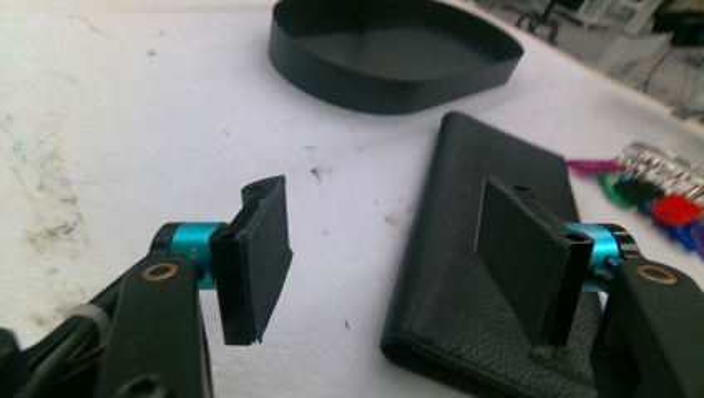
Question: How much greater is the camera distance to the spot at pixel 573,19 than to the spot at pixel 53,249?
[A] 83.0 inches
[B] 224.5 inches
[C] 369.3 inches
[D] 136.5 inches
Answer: D

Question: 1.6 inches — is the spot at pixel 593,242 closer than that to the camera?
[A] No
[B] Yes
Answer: A

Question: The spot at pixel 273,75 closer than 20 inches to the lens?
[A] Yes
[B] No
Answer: A

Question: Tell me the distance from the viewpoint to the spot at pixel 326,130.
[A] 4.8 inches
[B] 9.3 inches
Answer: B

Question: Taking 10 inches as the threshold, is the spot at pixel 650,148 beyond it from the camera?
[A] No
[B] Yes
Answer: B

